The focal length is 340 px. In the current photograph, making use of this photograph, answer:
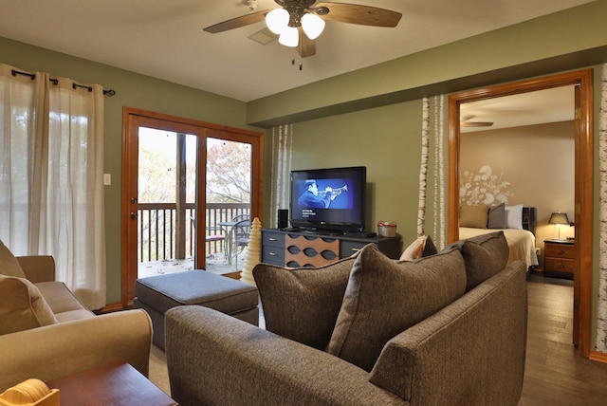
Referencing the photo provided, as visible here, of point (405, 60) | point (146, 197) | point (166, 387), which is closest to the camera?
point (166, 387)

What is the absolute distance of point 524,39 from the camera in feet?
7.99

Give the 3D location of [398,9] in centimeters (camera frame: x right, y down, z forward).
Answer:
(65, -133, 229)

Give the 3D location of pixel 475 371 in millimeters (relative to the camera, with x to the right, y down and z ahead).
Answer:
(503, 492, 979)

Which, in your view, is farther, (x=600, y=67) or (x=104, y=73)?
(x=104, y=73)

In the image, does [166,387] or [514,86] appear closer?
[166,387]

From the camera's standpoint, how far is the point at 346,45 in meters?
2.84

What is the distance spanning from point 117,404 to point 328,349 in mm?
583

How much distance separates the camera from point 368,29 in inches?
102

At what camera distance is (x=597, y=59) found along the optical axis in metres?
2.37

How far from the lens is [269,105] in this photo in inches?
169

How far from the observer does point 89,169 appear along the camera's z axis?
318 cm

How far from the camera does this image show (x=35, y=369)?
3.47 feet

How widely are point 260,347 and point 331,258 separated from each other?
262cm

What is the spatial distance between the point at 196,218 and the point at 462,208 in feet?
14.6

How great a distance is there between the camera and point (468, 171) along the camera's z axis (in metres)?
6.28

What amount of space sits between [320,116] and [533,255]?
380cm

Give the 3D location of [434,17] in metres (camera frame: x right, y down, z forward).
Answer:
(0.94, -1.32, 2.39)

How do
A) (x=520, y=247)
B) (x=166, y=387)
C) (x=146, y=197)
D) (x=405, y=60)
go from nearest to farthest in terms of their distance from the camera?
(x=166, y=387) → (x=405, y=60) → (x=146, y=197) → (x=520, y=247)

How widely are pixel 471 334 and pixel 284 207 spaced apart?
3.78 metres

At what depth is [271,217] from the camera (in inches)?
189

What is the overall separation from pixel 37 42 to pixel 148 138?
121 cm

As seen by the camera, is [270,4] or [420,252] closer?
[420,252]
